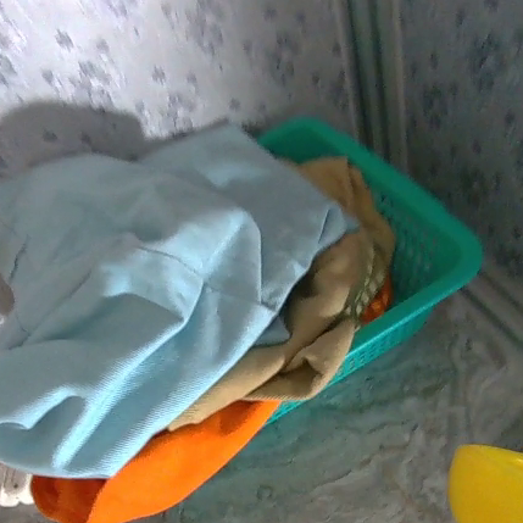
### how far left or right do the fingers have to go to be in line with the green basket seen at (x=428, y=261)
17.0 cm to the right.

### Is the tan garment seen at (x=330, y=317) positioned less than 10 cm from the arm's fingertips?
No.

### How far must the fingertips go to be at the trousers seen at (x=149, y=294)?
20.4 cm.

### What is the lateral distance, with direction, from the gripper tips to the orange garment seen at (x=161, y=468)?
3.0 cm to the left.

### How far forward is the orange garment seen at (x=161, y=468), measured from the fingertips along where the gripper points?
14.8 cm.

